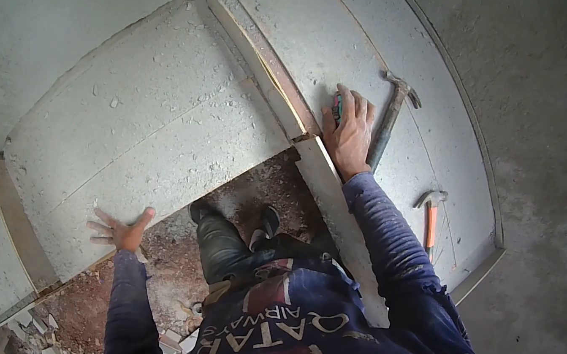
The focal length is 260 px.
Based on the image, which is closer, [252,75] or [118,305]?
[118,305]

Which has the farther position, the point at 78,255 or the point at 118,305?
the point at 78,255

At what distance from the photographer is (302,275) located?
17.02 inches

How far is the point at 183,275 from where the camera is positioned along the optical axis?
4.340ft

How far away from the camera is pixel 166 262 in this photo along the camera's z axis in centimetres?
129.8

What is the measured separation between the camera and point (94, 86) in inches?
20.54

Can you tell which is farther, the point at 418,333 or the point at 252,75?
the point at 252,75

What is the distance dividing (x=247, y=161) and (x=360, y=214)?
0.292m

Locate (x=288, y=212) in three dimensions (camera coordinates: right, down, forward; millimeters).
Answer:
(26, 193, 1399)

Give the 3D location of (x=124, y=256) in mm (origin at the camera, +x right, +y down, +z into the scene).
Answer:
(-326, 164, 446)

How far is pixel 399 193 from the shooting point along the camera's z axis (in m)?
0.554

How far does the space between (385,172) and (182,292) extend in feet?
4.282

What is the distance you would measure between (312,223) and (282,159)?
1.272 feet

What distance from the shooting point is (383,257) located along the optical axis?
39.0 cm

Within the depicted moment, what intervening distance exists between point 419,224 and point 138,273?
0.653 m

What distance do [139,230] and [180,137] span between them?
24.0 centimetres

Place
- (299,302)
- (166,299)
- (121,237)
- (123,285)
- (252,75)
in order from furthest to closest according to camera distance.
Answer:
(166,299), (252,75), (121,237), (123,285), (299,302)

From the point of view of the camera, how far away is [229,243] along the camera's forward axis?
71.2 cm

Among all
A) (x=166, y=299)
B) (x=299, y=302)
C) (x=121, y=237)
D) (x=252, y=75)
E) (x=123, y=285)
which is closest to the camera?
(x=299, y=302)

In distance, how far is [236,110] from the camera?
59.0cm

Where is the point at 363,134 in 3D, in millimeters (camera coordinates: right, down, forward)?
(150, -79, 466)

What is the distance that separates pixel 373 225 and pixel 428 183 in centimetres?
26.9

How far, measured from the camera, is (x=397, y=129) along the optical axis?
54.9 centimetres
